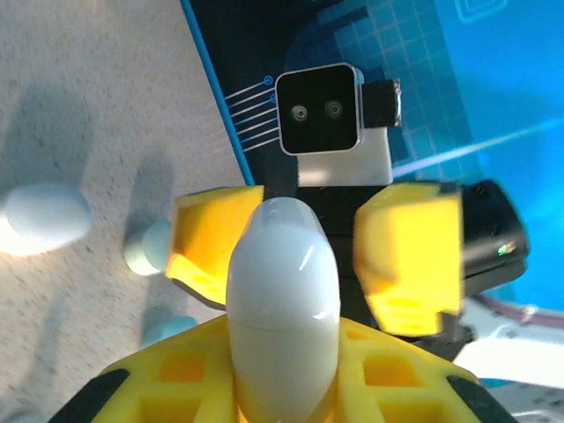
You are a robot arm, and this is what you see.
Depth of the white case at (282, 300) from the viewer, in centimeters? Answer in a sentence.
Along the camera's viewing axis, the white case at (282, 300) is 5.3 cm out.
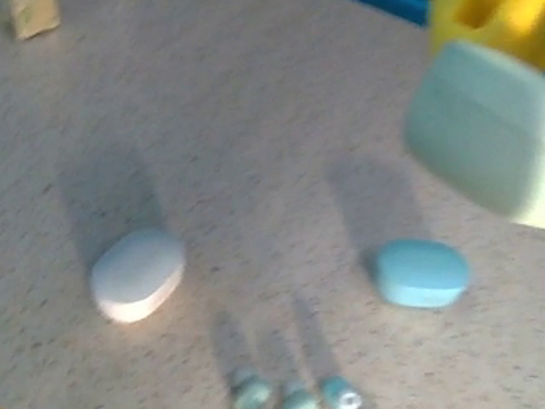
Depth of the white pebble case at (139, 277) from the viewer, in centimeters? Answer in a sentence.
Along the camera's viewing axis, the white pebble case at (139, 277) is 34.5 cm out.
